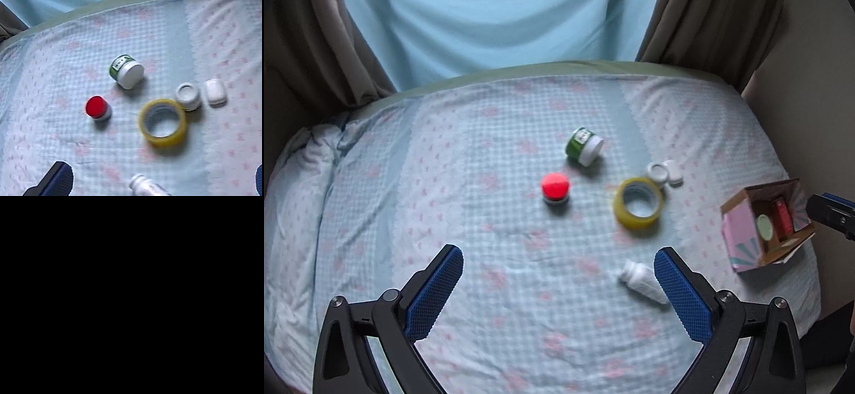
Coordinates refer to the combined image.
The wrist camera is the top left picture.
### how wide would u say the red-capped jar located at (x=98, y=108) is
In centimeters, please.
Approx. 6.8 centimeters

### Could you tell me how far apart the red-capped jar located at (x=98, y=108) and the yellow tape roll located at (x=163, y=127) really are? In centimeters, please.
Approx. 15.6 centimeters

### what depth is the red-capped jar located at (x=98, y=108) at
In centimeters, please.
Approx. 48.7 centimeters

